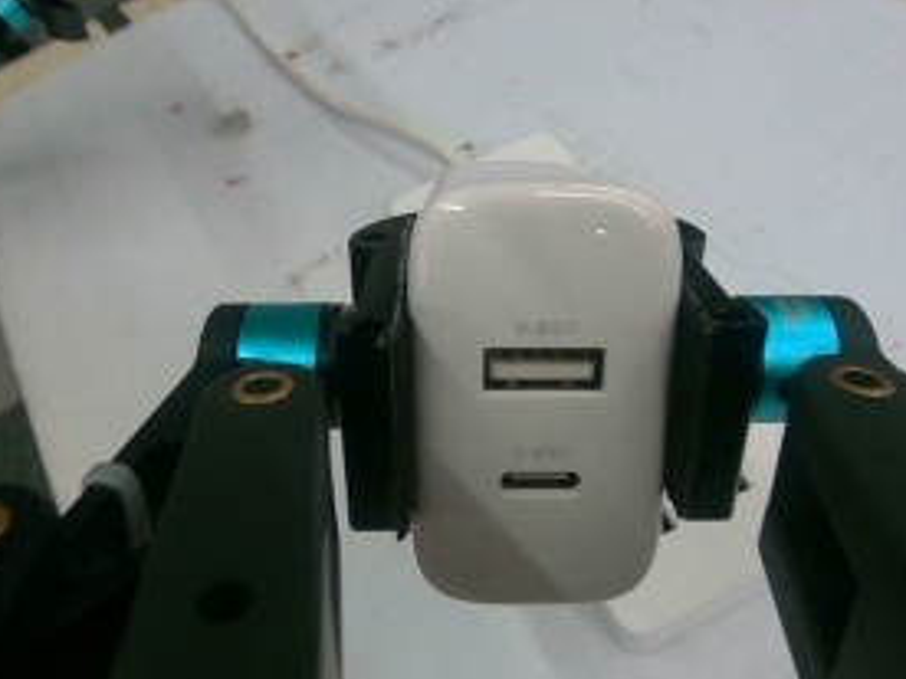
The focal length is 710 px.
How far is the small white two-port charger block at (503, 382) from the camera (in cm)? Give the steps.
Physical span ≈ 3.3 cm
Endpoints: (415, 382), (664, 382)
Apparent span = 664 − 415 = 249 px
Distance from the camera = focal length × physical span / apparent span = 710 × 3.3 / 249 = 9.4 cm
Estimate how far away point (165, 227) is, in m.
0.397
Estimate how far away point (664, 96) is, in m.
0.379
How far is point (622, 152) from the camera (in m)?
0.362
